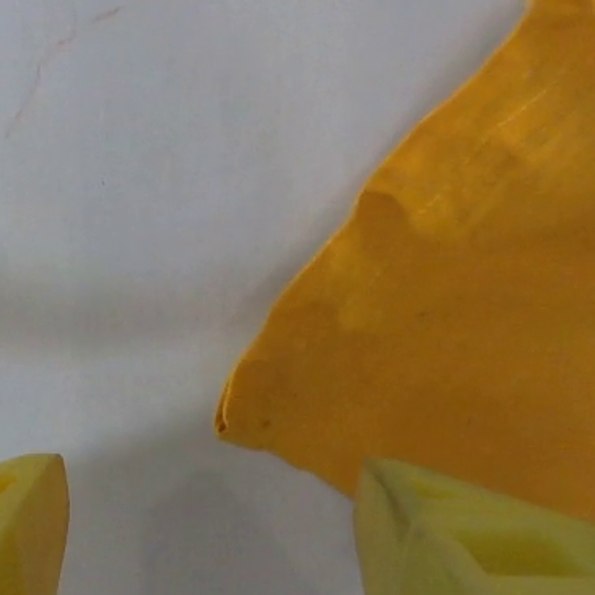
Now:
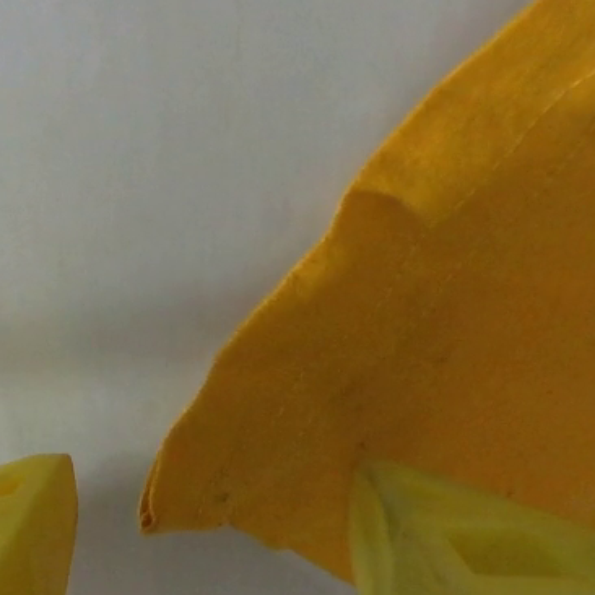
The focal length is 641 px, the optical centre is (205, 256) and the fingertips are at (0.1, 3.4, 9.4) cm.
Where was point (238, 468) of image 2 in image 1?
[280, 400]
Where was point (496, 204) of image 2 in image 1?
[456, 206]
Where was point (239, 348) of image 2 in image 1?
[286, 305]
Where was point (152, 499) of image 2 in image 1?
[225, 412]
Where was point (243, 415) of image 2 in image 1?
[286, 356]
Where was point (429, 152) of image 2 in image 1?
[412, 167]
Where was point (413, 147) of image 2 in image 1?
[402, 163]
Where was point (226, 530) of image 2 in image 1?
[264, 453]
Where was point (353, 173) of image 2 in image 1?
[363, 180]
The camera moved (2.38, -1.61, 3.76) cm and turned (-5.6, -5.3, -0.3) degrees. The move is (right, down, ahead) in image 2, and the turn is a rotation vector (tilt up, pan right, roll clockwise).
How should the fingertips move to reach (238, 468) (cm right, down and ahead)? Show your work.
Same point in image 1: (280, 400)
Lens distortion: small
Corrected for the turn = (280, 400) rotated by (5.6, 5.3, 0.3) degrees = (339, 338)
Disparity in y = 338 − 468 = -130 px
Pixels from centre = 338 − 256 = 82 px
Depth = (focal length × move down − pixels from centre × move ahead) ÷ disparity = (641 × (-1.61) − 82 × 3.76) ÷ (-130) = (-1032.01 − 308.32) ÷ (-130) = -1340.33 ÷ (-130) = 10.3 cm
Right of the camera = (x − centre x) × depth ÷ focal length = (238 − 205) × 10.3 ÷ 641 = 0.5 cm
Down from the camera = (y − centre y) × depth ÷ focal length = (468 − 256) × 10.3 ÷ 641 = 3.4 cm
From the fingertips = (right, down, depth) − fingertips = (0.5, 3.4, 10.3) − (0.1, 3.4, 9.4) = (0.4, 0.0, 0.9) cm
Between the fingers? maybe
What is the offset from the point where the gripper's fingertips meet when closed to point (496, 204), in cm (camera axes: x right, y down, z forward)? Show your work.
Same point in image 1: (456, 206)
Lens distortion: small
Corrected for the turn = (456, 206) rotated by (5.6, 5.3, 0.3) degrees = (531, 140)
Disparity in y = 140 − 204 = -64 px
Pixels from centre = 140 − 256 = -116 px
Depth = (focal length × move down − pixels from centre × move ahead) ÷ disparity = (641 × (-1.61) − (-116) × 3.76) ÷ (-64) = (-1032.01 − (-436.16)) ÷ (-64) = -595.85 ÷ (-64) = 9.3 cm
Right of the camera = (x − centre x) × depth ÷ focal length = (496 − 205) × 9.3 ÷ 641 = 4.2 cm
Down from the camera = (y − centre y) × depth ÷ focal length = (204 − 256) × 9.3 ÷ 641 = -0.8 cm
From the fingertips = (right, down, depth) − fingertips = (4.2, -0.8, 9.3) − (0.1, 3.4, 9.4) = (4.1, -4.2, -0.1) cm
Between the fingers? no
